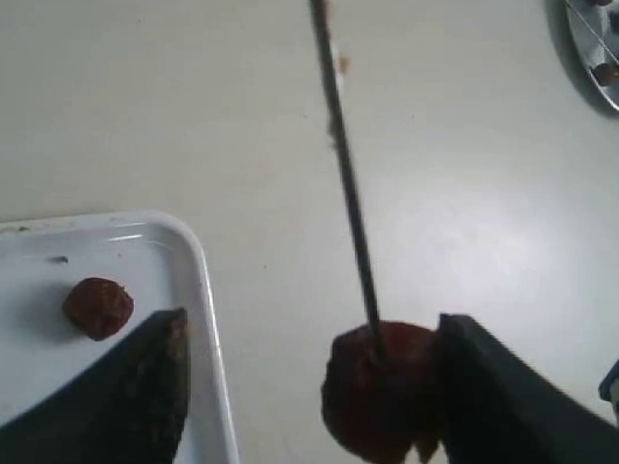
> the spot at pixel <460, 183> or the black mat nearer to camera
This photo doesn't show any black mat.
